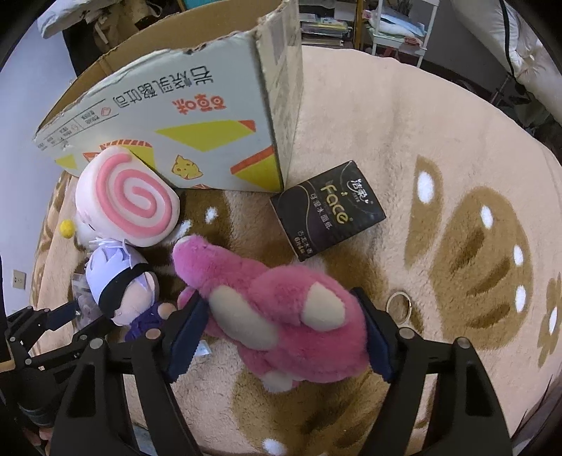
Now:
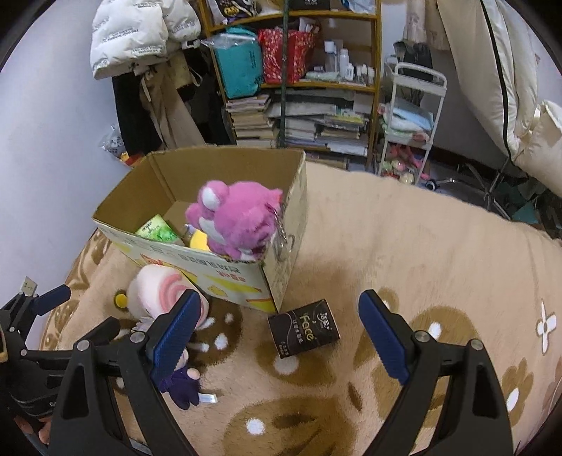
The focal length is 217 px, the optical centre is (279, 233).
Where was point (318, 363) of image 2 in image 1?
[355, 263]
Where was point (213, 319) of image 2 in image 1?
[189, 223]
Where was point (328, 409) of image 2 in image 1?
hidden
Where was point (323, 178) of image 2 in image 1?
[315, 51]
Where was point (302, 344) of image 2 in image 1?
[331, 232]
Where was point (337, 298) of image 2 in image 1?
[365, 166]
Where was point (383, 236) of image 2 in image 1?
[403, 102]
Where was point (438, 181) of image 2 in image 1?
hidden
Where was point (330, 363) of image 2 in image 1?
[375, 259]
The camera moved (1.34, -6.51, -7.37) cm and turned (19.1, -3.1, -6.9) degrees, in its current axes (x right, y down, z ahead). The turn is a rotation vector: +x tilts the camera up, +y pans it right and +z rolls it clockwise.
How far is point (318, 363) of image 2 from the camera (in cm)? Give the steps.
In image 1: (355, 263)
Lens distortion: too large to triangulate
Depth by eye ≈ 19.4 cm
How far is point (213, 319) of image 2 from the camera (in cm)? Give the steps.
In image 1: (189, 223)
Lens distortion: too large to triangulate
Depth by eye ≈ 23.5 cm
